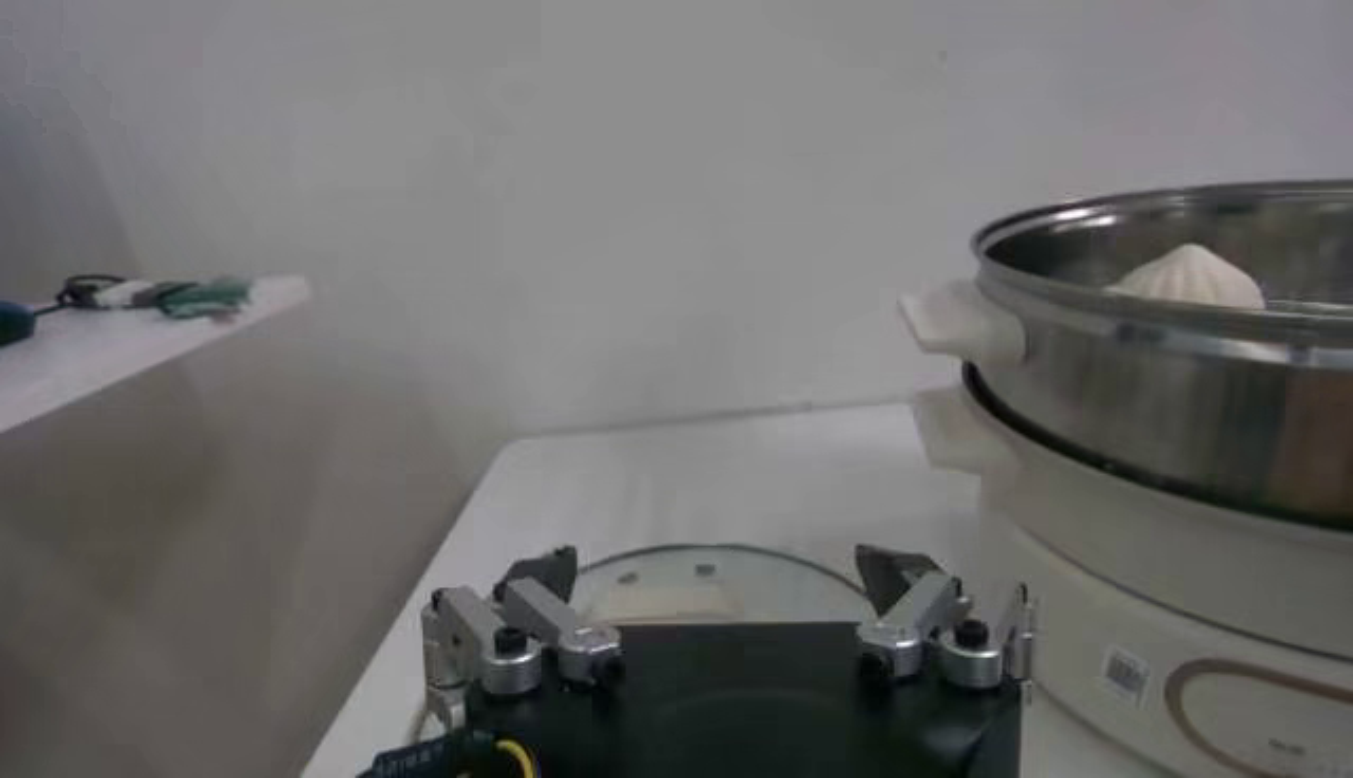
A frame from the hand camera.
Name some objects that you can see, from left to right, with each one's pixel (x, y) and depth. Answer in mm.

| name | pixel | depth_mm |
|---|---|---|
| white wall shelf | [72, 356] | 414 |
| white electric cooker | [1203, 639] | 270 |
| stainless steel steamer pot | [1227, 409] | 236 |

